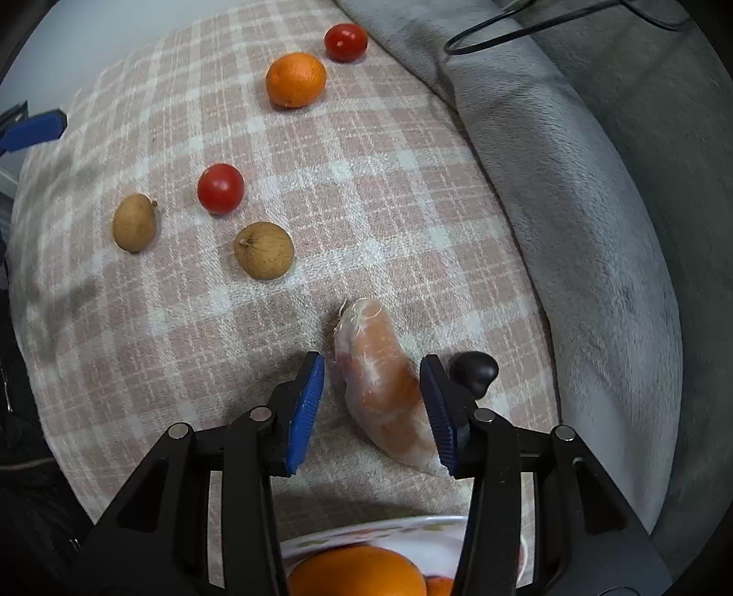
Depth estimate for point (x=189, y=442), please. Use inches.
2.3 in

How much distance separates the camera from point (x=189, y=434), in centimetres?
6.0 cm

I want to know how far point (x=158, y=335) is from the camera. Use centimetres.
11.3 cm

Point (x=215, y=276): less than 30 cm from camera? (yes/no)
yes

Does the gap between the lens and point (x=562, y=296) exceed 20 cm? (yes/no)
no

